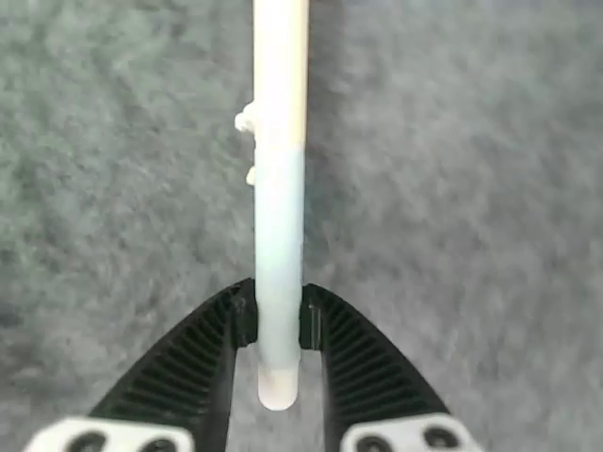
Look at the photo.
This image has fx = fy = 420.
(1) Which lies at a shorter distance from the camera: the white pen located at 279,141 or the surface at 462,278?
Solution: white pen located at 279,141
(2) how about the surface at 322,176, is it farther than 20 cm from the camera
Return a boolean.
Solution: false
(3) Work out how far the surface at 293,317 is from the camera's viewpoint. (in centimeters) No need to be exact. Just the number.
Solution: 12
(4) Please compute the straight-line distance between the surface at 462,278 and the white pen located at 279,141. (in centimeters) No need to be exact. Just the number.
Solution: 8
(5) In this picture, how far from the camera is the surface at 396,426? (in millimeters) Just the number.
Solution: 77
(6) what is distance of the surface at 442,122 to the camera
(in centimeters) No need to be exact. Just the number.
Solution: 12
